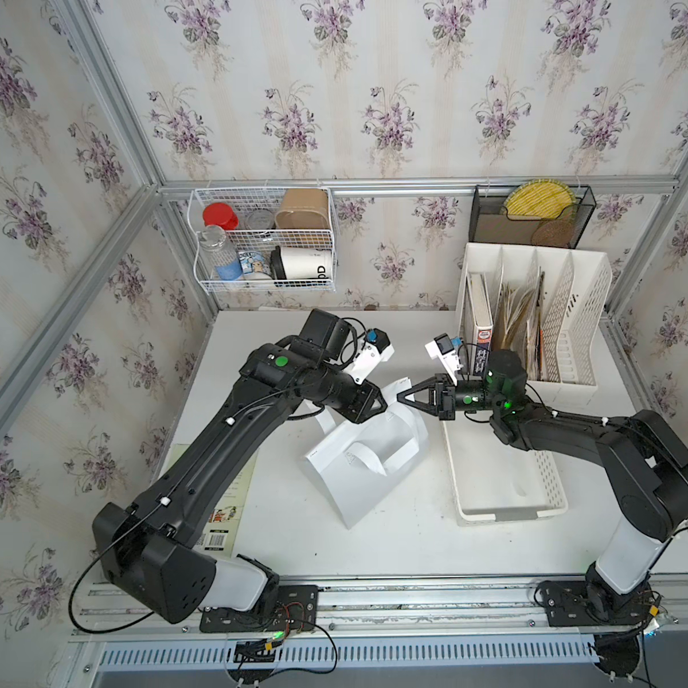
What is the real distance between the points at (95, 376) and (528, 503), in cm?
89.2
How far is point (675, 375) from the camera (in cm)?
103.8
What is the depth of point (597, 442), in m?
0.511
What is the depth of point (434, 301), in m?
1.257
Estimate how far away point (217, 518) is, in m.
0.847
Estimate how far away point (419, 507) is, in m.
0.869
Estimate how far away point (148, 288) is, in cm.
95.4
